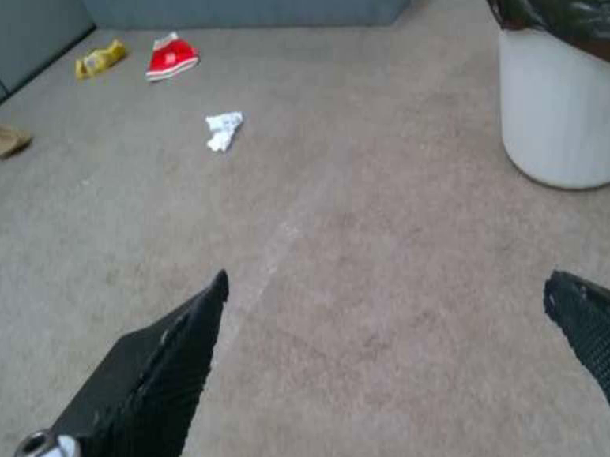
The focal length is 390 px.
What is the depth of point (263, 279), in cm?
61.7
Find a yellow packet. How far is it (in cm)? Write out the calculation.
Pixel: (100, 58)
Opposite edges: (74, 73), (125, 47)
Size in the image = √((125 − 74)² + (73 − 47)²) = 57 px
True size ≈ 19.9 cm
Distance from the camera = focal length × true size / size in the image = 390 × 19.9 / 57 = 136.2 cm
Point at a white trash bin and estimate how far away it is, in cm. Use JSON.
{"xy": [577, 116], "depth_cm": 46.8}
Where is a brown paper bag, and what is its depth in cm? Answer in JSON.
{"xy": [5, 139], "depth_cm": 118.0}
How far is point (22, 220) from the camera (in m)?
0.930
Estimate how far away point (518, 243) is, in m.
0.530
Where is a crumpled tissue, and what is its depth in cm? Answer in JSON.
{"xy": [224, 129], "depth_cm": 90.8}
